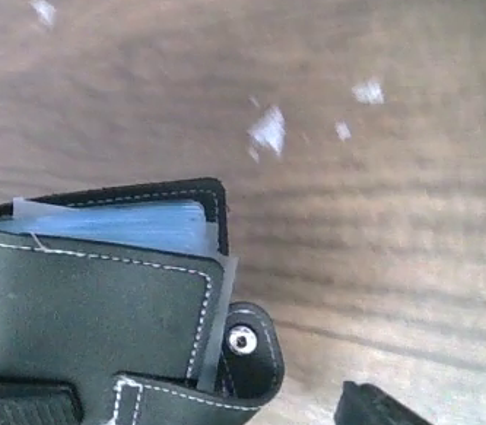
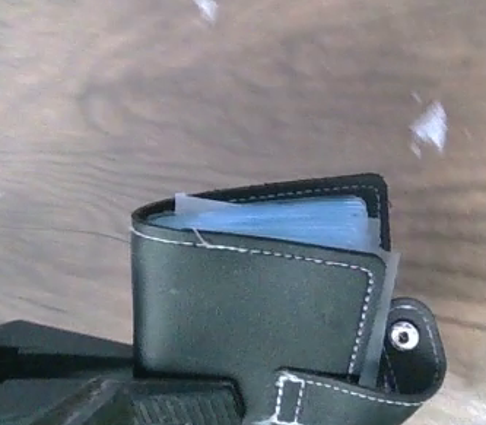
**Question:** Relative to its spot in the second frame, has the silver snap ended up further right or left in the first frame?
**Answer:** left

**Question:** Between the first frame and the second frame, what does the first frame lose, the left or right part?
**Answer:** left

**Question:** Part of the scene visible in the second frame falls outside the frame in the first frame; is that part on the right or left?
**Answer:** left

